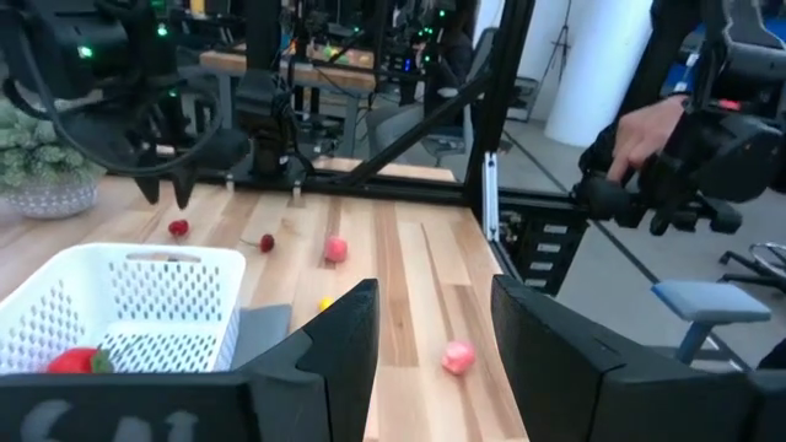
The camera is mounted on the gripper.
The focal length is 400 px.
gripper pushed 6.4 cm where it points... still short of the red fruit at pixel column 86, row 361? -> Yes.
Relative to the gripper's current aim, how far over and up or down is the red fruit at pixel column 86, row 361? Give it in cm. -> Left 24.6 cm and down 14.4 cm.
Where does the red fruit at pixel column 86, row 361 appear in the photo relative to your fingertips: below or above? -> Below.
